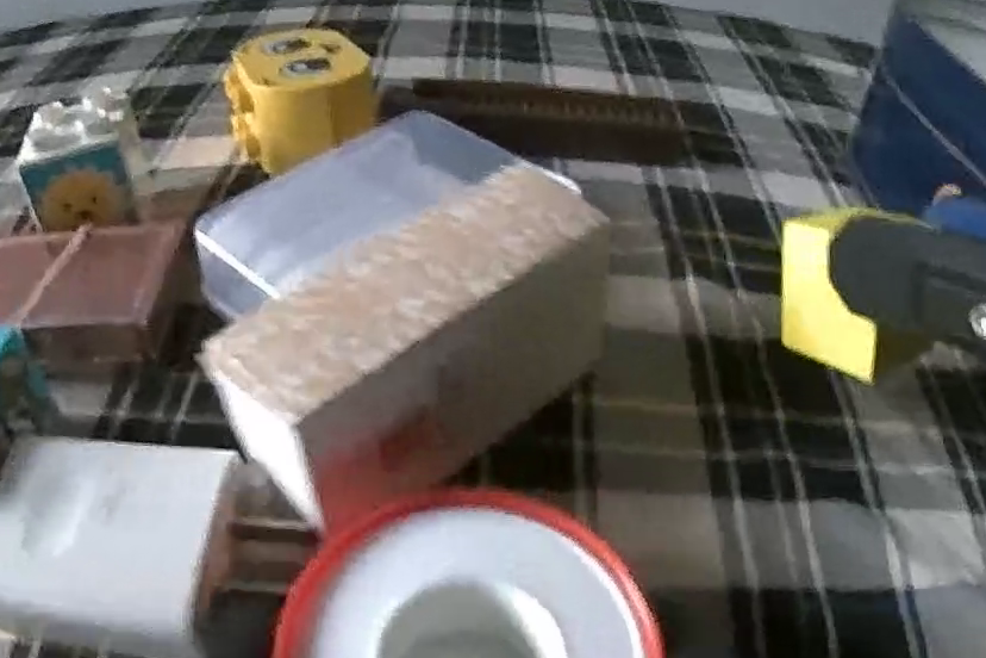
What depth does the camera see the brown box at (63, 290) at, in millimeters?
In camera coordinates, the brown box at (63, 290) has a depth of 157 millimeters.
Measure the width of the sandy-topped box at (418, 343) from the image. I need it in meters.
The physical width of the sandy-topped box at (418, 343) comes out to 0.048 meters.
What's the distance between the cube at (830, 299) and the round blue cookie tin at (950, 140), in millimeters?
A string stretched from the cube at (830, 299) to the round blue cookie tin at (950, 140) would measure 99 millimeters.
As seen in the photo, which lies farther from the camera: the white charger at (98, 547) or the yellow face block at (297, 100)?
Depth comparison of the white charger at (98, 547) and the yellow face block at (297, 100): the farther is the yellow face block.
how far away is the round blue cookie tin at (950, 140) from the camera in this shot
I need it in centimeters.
Measured from the camera, the round blue cookie tin at (950, 140) is 16.3 centimeters away.
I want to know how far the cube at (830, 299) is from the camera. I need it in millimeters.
From where the picture was taken, the cube at (830, 299) is about 128 millimeters away.
